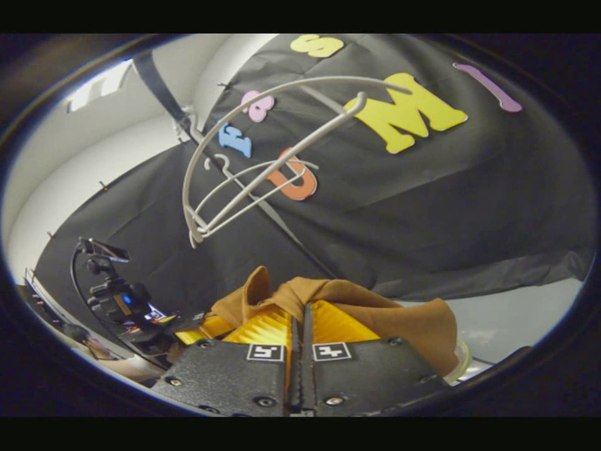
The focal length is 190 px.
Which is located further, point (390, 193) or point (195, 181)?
point (195, 181)

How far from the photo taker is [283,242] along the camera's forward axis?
959mm

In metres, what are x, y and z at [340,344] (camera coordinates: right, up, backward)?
(0.018, -0.059, -0.067)

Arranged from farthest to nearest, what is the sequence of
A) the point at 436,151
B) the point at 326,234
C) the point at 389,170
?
1. the point at 326,234
2. the point at 389,170
3. the point at 436,151

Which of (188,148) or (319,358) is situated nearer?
(319,358)

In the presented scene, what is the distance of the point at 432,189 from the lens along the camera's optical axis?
1.895ft

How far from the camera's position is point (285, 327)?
0.302 ft

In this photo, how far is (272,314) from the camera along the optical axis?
0.350ft

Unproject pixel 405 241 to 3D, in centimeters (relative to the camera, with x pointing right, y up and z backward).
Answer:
(48.3, -7.3, -77.2)

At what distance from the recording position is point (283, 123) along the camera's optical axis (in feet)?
2.300

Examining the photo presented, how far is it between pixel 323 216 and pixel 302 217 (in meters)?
0.112

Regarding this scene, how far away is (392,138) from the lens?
51.8 centimetres

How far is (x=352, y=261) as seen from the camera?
921mm

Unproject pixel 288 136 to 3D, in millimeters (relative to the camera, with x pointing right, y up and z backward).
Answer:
(-48, 445, -737)

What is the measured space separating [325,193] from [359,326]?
75.2 cm

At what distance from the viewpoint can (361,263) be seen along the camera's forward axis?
0.915m

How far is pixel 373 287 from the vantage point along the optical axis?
0.981 meters

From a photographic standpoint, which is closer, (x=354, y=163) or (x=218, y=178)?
(x=354, y=163)

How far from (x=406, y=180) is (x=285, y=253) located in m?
0.714

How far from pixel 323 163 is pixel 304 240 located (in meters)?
0.451

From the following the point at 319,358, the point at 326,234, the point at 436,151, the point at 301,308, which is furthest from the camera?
the point at 326,234

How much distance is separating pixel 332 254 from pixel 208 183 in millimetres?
822

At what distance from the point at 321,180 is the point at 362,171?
0.177m
